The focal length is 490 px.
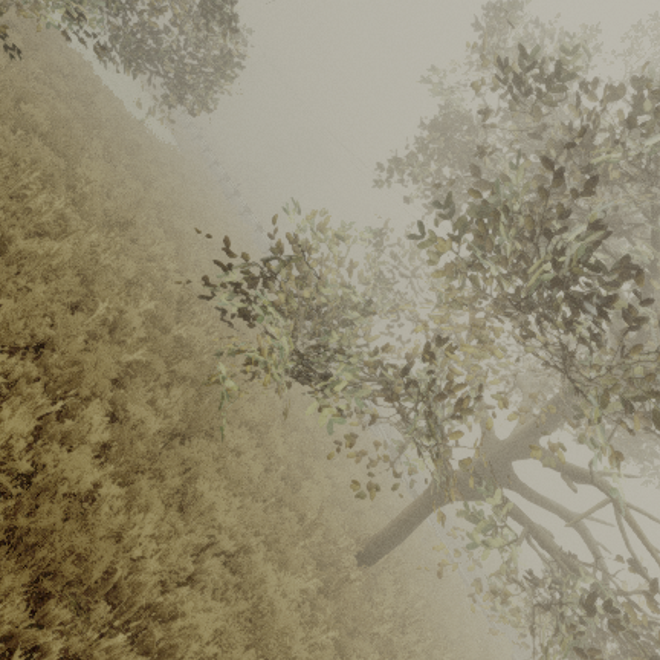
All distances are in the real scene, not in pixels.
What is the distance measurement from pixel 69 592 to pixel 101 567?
2.05 ft

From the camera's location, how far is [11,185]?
275 inches

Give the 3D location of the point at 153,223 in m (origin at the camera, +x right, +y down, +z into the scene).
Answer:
(-4.84, -2.93, 12.70)

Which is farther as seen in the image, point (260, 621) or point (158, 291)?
point (158, 291)

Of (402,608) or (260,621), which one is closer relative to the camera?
(260,621)

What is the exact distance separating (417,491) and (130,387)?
18.3 metres

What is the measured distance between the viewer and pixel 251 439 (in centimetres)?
924

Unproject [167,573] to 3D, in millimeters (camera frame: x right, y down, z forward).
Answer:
(-1685, 2443, 5123)

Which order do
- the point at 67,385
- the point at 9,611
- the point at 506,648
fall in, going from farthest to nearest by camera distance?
the point at 506,648, the point at 67,385, the point at 9,611

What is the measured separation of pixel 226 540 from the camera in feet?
21.3

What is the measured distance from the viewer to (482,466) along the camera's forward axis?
32.4ft

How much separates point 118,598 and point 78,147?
374 inches

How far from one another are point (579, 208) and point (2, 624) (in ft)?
24.7

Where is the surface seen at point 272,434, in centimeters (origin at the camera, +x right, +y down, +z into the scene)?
(-116, 196, 961)

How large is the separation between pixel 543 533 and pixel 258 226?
24.6 m

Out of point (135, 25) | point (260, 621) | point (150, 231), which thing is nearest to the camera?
point (260, 621)

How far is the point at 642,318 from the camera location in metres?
4.18

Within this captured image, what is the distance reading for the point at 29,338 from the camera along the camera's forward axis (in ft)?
17.3

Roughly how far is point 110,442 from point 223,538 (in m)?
1.93

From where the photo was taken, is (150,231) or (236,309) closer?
(236,309)

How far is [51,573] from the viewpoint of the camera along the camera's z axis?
409cm
